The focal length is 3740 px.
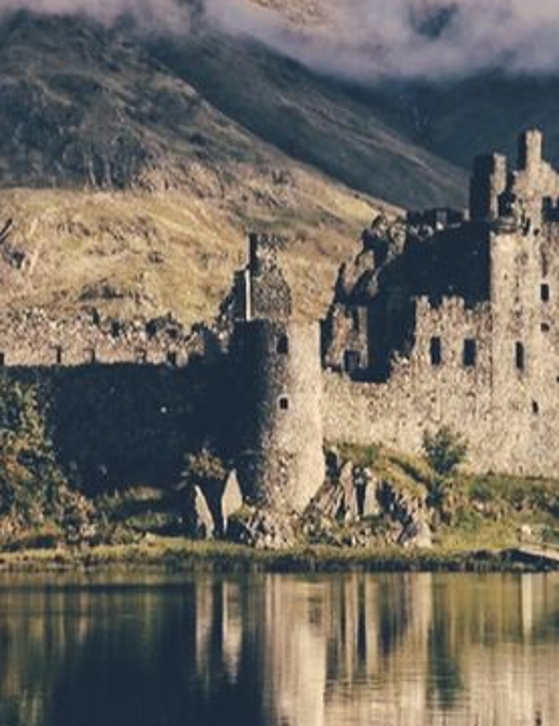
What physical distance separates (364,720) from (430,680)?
22.3 feet

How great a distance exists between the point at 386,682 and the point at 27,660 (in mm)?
8100

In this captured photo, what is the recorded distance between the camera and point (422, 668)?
7071 cm

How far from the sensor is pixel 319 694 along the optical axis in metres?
66.2

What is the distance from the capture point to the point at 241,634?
79897 mm

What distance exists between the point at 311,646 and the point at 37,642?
575 cm

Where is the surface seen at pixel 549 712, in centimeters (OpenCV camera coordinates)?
(451, 585, 6252)

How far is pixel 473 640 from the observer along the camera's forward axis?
258ft

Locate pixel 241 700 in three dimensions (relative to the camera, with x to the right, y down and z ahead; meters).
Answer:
(-0.67, 5.91, 65.40)

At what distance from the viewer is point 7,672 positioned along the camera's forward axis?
69946 millimetres

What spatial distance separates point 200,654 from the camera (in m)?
74.3

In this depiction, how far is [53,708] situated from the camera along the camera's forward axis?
63.1 meters

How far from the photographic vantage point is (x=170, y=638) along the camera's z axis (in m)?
78.4

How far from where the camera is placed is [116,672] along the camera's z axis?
69544mm

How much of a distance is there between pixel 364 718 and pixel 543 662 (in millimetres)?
10902

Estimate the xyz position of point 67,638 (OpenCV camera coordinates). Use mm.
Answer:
(-4438, 5770, 78272)

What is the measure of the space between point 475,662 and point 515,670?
2.09 metres

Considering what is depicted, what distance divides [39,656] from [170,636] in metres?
5.94

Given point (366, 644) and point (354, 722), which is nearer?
point (354, 722)
